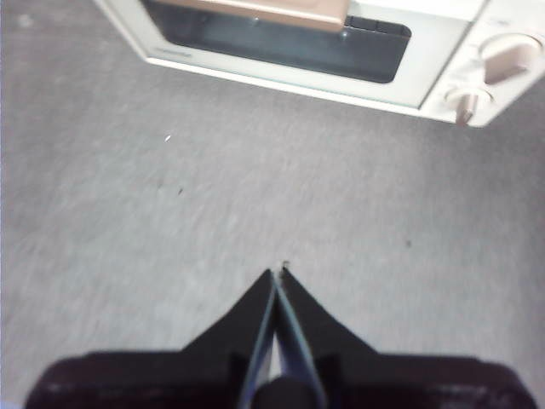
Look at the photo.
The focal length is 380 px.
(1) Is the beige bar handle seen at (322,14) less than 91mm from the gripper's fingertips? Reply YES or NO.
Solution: NO
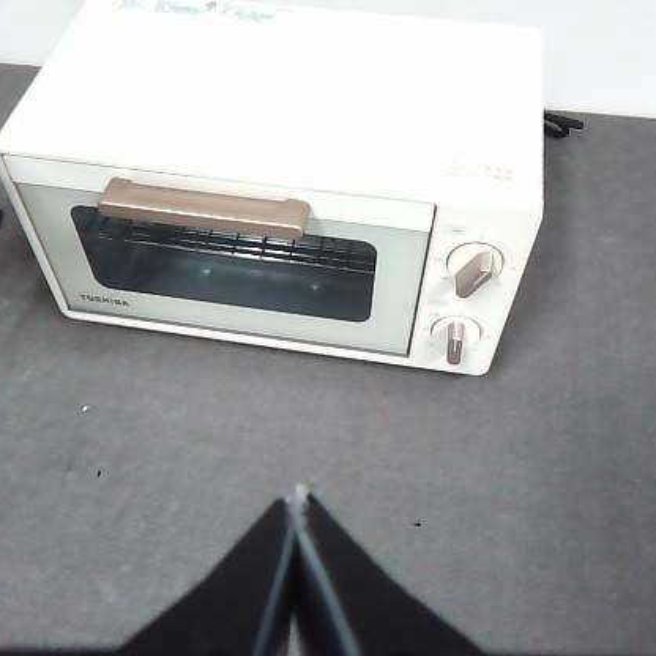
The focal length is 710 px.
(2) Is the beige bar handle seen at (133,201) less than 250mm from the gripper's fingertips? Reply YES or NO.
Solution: NO
